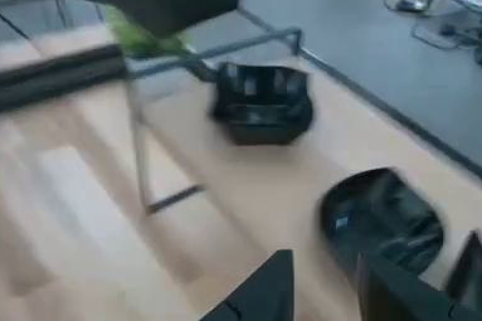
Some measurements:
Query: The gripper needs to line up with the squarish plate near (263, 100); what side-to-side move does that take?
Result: 29 mm to the left
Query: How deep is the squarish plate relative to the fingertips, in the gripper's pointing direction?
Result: about 273 mm
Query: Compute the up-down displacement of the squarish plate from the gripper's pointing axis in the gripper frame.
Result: 7 mm up
